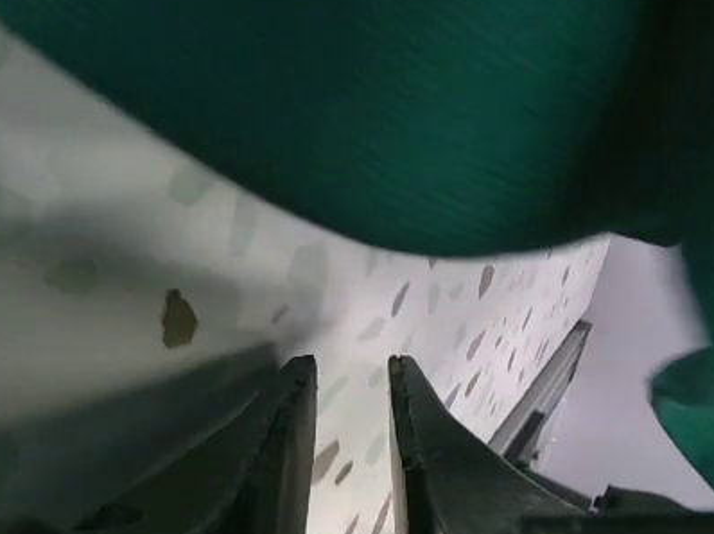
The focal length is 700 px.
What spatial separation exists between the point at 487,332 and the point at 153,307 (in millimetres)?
242

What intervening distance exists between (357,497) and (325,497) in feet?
0.105

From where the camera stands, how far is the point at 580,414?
0.788 m

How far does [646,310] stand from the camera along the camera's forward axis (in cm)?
72.6

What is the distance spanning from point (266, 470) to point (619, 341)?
718 millimetres

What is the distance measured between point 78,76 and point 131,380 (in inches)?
1.98

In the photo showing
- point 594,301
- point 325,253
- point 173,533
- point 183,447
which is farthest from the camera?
point 594,301

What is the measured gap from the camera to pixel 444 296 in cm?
24.4

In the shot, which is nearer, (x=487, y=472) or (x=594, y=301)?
(x=487, y=472)

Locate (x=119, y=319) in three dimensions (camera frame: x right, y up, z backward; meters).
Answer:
(-0.034, -0.007, -0.101)

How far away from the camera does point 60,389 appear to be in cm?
9.5

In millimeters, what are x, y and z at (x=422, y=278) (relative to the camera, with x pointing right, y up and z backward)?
(20, -4, -215)

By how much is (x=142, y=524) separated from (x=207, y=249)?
0.170 ft

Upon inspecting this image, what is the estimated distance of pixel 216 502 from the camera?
0.255ft

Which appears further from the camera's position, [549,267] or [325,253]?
[549,267]

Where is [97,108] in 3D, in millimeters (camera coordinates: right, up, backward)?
(-31, 19, -84)

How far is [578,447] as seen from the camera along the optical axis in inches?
31.42

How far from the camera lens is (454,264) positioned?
0.241 metres

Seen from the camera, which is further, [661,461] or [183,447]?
[661,461]

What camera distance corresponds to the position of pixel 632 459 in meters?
0.772

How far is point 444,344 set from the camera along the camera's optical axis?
267mm

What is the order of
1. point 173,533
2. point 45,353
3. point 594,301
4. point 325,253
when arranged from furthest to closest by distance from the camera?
point 594,301, point 325,253, point 45,353, point 173,533

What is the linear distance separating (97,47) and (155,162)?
0.96 inches
